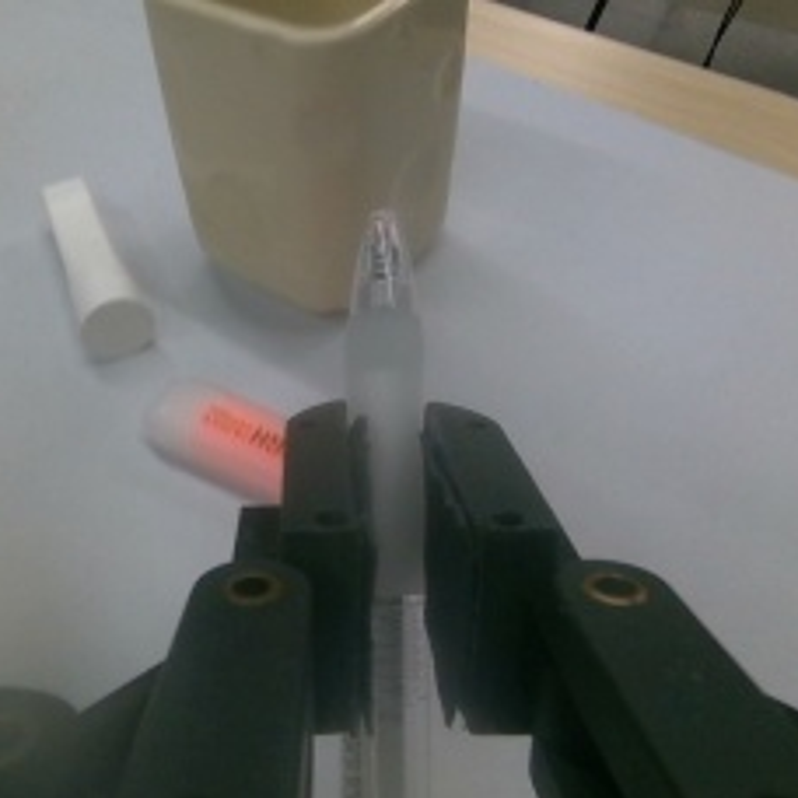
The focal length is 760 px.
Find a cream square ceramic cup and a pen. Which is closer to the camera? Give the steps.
Cream square ceramic cup: pixel (309, 82), depth: about 20.4 cm
Pen: pixel (386, 750), depth: about 8.6 cm
Depths: 8.6 < 20.4
Closer: pen
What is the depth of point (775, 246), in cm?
29.7
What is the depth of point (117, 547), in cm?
23.0
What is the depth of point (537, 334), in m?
0.275
